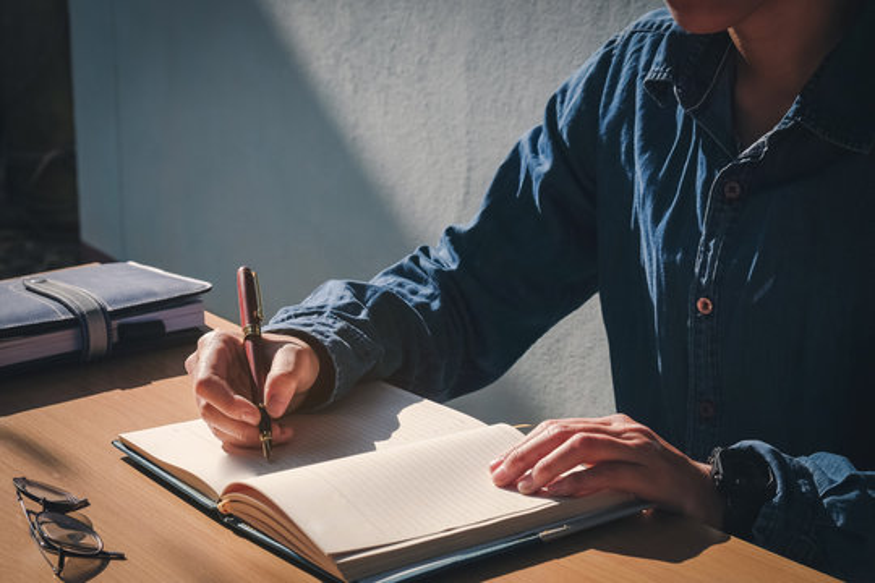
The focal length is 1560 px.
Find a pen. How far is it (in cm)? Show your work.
Location: (255, 348)
Endpoints: (243, 266), (268, 459)
Size in pixels = sqrt((268 - 243)^2 + (459 - 266)^2) = 195 px
Physical size ≈ 14.4 cm
Distance = focal length * physical size / size in pixels = 1560 * 14.4 / 195 = 115.2 cm
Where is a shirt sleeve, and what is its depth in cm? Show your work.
Location: (475, 271)
Endpoints: (336, 394), (605, 60)
Size in pixels = sqrt((605 - 336)^2 + (394 - 60)^2) = 429 px
Physical size ≈ 37.0 cm
Distance = focal length * physical size / size in pixels = 1560 * 37.0 / 429 = 134.5 cm
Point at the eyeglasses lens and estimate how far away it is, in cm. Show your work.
Location: (68, 533)
Endpoints: (38, 519), (101, 548)
Size in pixels = sqrt((101 - 38)^2 + (548 - 519)^2) = 69 px
Physical size ≈ 4.3 cm
Distance = focal length * physical size / size in pixels = 1560 * 4.3 / 69 = 97.2 cm
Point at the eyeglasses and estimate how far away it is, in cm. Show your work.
Location: (60, 523)
Endpoints: (15, 478), (93, 557)
Size in pixels = sqrt((93 - 15)^2 + (557 - 478)^2) = 111 px
Physical size ≈ 6.8 cm
Distance = focal length * physical size / size in pixels = 1560 * 6.8 / 111 = 95.6 cm
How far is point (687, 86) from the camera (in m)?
1.24
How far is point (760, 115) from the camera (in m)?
1.23
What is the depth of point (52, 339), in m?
1.25
